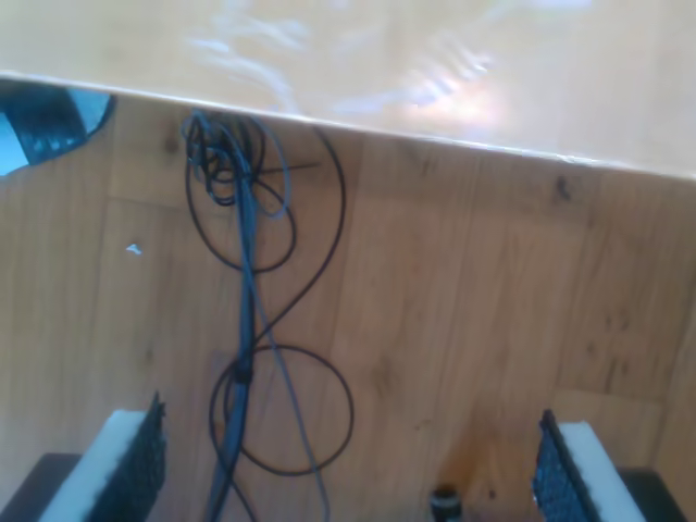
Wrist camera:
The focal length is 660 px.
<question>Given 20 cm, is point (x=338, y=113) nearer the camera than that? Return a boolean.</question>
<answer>false</answer>
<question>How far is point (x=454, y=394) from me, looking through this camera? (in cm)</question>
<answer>Depth: 47.2 cm.</answer>
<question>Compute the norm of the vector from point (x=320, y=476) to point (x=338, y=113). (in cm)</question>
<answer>The distance is about 27.4 cm.</answer>
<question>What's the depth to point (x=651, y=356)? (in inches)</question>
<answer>The camera is 18.6 in from point (x=651, y=356).</answer>
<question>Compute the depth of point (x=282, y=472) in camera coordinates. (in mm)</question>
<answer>Roughly 478 mm.</answer>
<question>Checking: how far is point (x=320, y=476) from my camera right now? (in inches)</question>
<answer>Estimated at 18.9 in.</answer>
